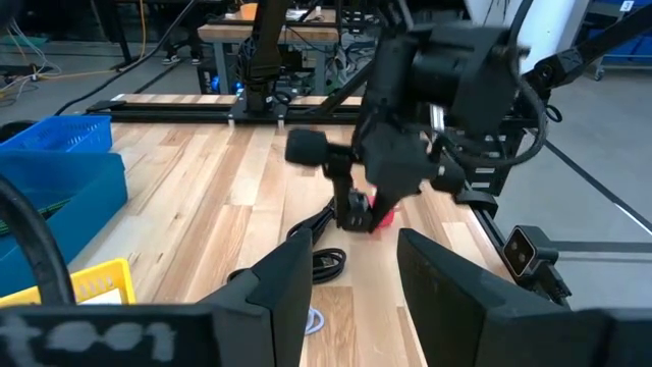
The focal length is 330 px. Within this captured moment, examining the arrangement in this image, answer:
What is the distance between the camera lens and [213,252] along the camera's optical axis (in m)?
0.400

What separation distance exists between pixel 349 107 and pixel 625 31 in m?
0.506

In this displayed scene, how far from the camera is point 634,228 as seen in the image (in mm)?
1727

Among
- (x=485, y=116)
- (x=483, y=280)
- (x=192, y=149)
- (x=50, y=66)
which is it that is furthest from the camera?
(x=50, y=66)

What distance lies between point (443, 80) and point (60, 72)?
4649mm

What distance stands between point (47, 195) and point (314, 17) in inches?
74.92

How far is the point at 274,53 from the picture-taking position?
0.653 meters

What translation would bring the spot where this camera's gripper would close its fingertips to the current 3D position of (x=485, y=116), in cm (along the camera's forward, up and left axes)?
(13.4, 7.1, -10.7)

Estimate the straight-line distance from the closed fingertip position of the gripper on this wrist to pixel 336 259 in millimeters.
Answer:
277

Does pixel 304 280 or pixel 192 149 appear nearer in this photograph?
pixel 304 280

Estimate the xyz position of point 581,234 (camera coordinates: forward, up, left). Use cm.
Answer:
(167.9, -24.7, -130.2)

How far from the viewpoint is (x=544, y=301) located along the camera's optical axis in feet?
0.200

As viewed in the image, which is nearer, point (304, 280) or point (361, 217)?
point (304, 280)

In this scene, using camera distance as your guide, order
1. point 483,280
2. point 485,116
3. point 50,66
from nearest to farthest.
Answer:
point 483,280, point 485,116, point 50,66

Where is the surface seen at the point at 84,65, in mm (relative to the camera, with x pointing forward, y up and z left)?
(3852, 1431, 2881)

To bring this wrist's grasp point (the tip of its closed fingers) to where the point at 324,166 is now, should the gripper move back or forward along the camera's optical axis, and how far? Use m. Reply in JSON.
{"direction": "forward", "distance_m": 0.218}

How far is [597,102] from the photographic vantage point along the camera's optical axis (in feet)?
11.161

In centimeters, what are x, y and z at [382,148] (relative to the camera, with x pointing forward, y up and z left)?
(28.1, 3.3, -4.6)

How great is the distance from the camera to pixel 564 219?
178.0cm

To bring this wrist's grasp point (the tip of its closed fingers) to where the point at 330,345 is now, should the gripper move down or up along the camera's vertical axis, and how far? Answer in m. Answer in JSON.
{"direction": "down", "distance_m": 0.128}

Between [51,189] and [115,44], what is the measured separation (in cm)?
511.6

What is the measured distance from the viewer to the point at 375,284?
365mm

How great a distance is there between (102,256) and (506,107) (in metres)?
0.450

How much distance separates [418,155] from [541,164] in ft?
8.085

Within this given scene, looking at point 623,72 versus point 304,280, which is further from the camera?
point 623,72

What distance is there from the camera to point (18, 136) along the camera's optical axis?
52.8cm

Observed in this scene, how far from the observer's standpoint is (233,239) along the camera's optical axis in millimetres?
422
